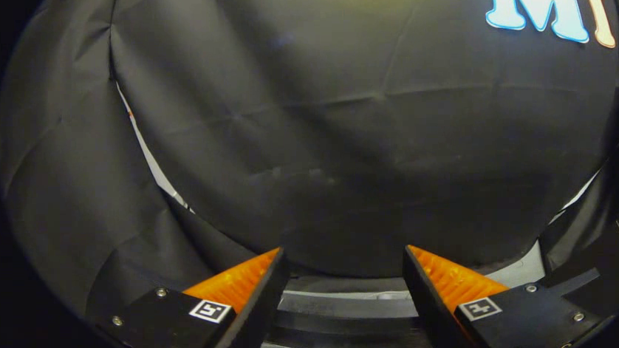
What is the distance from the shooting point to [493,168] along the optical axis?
0.55m

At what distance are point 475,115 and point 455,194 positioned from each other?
27.9 centimetres

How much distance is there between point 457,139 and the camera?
0.52 metres

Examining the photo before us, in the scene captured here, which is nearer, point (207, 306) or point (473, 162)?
point (207, 306)

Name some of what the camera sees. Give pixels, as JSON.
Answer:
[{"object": "washing machine", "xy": [351, 314]}]

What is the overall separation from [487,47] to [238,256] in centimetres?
94.9

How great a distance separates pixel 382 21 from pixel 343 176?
1.400ft

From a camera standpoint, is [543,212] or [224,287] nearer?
[224,287]

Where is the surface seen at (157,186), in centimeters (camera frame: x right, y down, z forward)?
(-37.3, 4.3, 50.6)

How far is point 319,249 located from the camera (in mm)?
773

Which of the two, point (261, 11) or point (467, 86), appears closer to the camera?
point (261, 11)

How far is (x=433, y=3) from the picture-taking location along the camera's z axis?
12.89 inches

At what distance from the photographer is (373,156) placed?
1.859ft

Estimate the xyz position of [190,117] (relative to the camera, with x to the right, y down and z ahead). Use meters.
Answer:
(-0.269, -0.135, 0.479)

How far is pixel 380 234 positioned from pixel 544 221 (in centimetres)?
73.0

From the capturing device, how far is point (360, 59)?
16.83 inches

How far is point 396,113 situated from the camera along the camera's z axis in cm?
49.5

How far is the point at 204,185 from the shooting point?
58.9 centimetres
